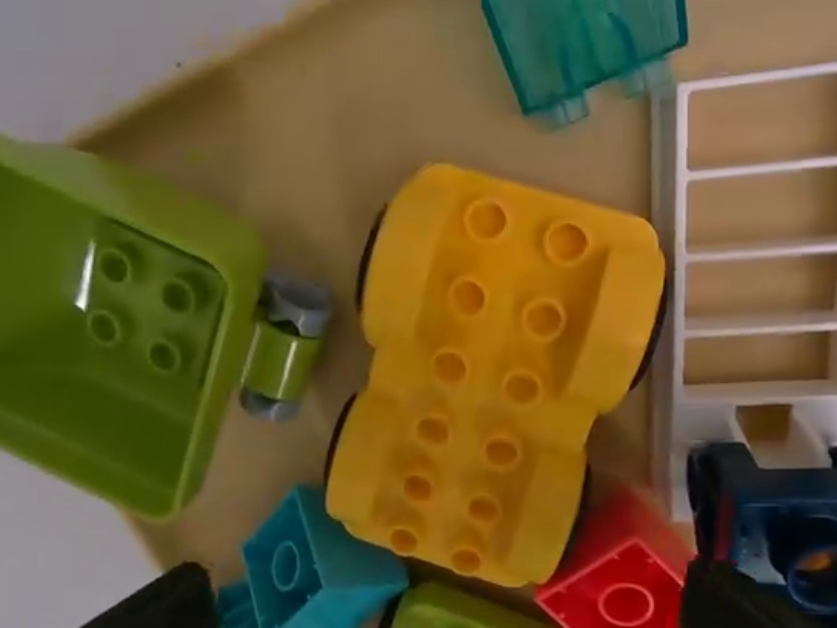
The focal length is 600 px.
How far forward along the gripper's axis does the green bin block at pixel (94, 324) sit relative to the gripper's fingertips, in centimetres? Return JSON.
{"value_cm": 5.8}

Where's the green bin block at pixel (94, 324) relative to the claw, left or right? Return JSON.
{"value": "left"}

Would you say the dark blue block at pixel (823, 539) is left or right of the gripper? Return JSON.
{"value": "right"}

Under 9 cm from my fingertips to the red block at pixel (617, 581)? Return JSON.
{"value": true}

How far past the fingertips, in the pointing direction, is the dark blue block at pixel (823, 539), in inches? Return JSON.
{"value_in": 0.3}

